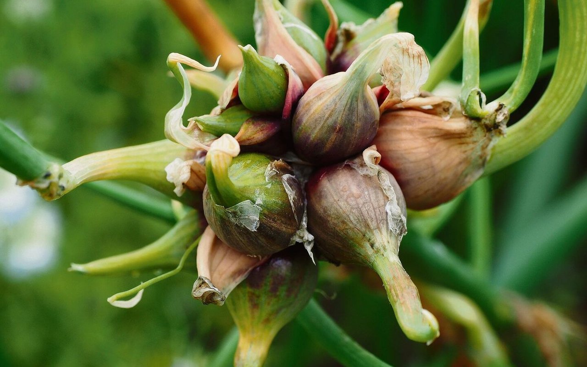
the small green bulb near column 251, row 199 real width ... 0.8 inches
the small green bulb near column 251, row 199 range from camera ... 7.1 inches
